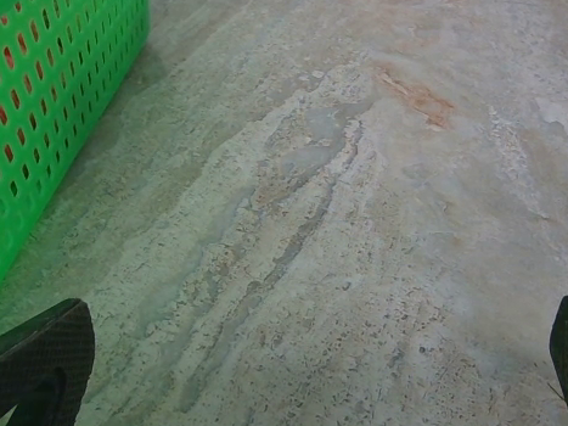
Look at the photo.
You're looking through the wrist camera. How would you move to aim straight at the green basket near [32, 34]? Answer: 3.5 in left, 1.6 in up
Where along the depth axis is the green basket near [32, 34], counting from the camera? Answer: 5.6 in
